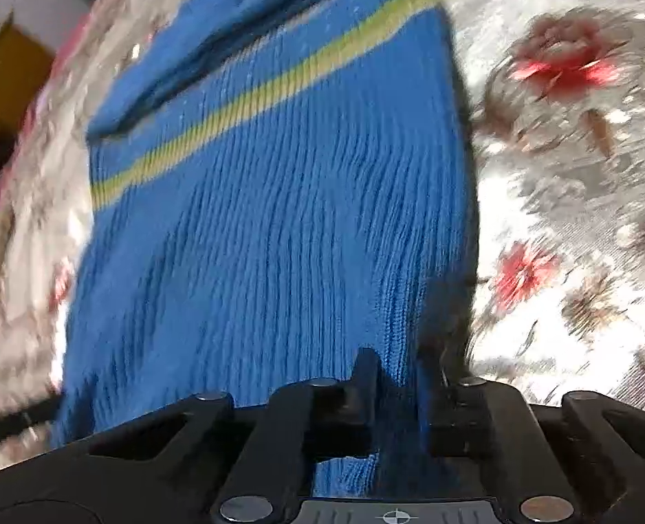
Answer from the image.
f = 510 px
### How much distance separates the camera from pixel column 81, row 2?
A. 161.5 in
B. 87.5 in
B

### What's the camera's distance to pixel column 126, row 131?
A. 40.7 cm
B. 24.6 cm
A

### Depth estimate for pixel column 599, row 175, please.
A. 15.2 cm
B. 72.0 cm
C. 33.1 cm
A

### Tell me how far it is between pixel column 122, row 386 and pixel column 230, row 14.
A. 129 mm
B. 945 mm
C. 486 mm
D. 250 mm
D

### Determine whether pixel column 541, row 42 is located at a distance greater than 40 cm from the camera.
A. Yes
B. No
B

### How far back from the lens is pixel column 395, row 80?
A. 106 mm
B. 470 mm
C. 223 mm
C

